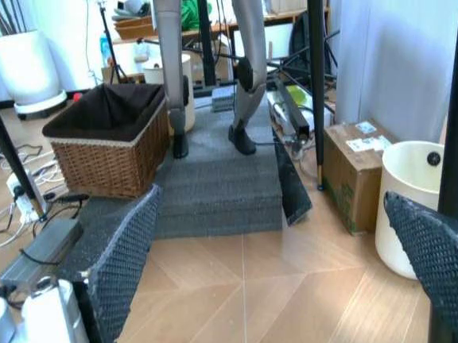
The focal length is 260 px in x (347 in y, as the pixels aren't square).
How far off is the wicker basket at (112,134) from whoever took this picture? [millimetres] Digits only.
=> 913
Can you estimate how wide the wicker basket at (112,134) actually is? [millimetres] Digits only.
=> 489
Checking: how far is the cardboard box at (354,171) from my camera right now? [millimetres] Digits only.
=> 850
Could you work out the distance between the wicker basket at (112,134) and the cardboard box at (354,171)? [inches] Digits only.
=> 33.0
